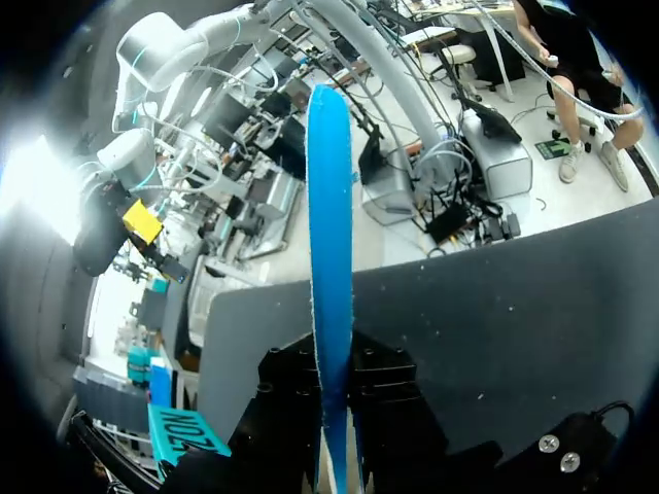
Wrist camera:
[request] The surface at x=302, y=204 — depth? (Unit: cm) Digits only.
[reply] 195.4
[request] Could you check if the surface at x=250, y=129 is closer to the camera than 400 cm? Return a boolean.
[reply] True
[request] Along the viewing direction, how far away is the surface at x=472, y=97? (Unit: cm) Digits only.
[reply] 113.0
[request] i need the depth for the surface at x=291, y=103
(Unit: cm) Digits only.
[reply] 337.2
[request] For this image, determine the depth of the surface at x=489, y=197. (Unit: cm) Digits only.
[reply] 74.3
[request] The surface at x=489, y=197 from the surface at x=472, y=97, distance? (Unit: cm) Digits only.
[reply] 114.4
